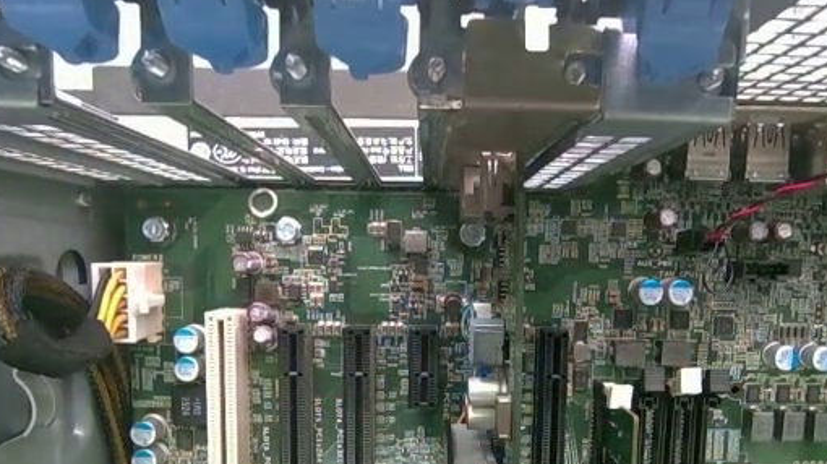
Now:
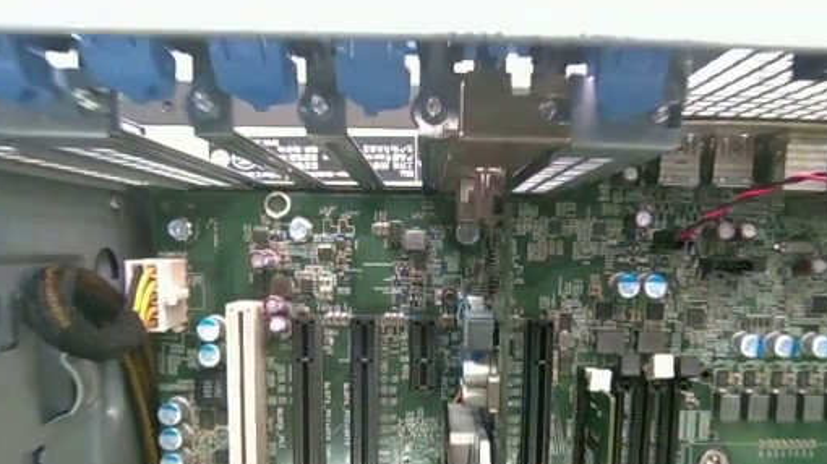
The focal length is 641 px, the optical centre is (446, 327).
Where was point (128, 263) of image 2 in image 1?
[95, 266]
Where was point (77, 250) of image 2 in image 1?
[34, 251]
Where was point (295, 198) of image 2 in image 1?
[283, 195]
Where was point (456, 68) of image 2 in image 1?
[463, 22]
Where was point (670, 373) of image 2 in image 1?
[698, 389]
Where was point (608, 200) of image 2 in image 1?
[628, 198]
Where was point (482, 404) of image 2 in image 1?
[490, 427]
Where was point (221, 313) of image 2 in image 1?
[200, 322]
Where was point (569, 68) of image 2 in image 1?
[602, 22]
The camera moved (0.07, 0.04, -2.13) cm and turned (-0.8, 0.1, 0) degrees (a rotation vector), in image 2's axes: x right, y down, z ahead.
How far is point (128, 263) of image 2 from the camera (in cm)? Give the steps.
In image 1: (95, 266)
Lens distortion: small
Without the rotation = (95, 266) rotated by (0.8, -0.1, 0) degrees = (93, 257)
Disparity in x = 93 − 128 = -35 px
Pixels from centre = 93 − 446 = -353 px
Depth = (focal length × move right − pixels from centre × move ahead) / disparity = (641 × 0.07 − (-353) × (-2.13)) / (-35) = (44.87 − 751.89) / (-35) = -707.02 / (-35) = 20.2 cm
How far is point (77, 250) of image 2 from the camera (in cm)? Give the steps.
In image 1: (34, 251)
Lens distortion: small
Without the rotation = (34, 251) rotated by (0.8, -0.1, 0) degrees = (32, 242)
Disparity in x = 32 − 77 = -45 px
Pixels from centre = 32 − 446 = -414 px
Depth = (focal length × move right − pixels from centre × move ahead) / disparity = (641 × 0.07 − (-414) × (-2.13)) / (-45) = (44.87 − 881.82) / (-45) = -836.95 / (-45) = 18.6 cm
